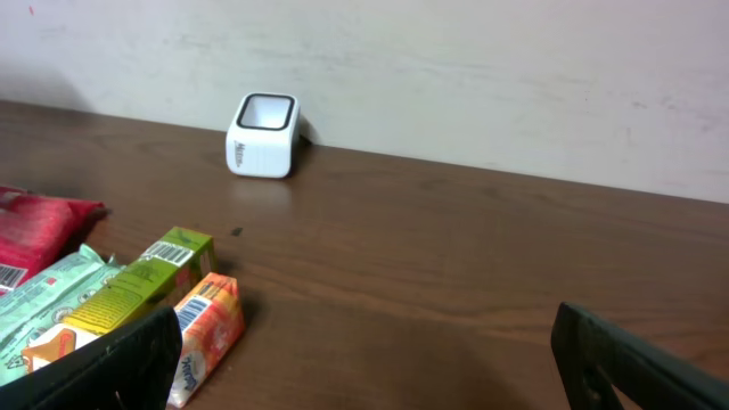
In this wrist-cam shot, is the orange carton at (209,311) on the left or the right side of the fingers? Reply in plain English.
Answer: My answer: left.
Would the hand remain short of the orange carton following a 20 cm forward move along its axis?
Answer: No
Are my fingertips within 56 cm of the white scanner?
Answer: Yes
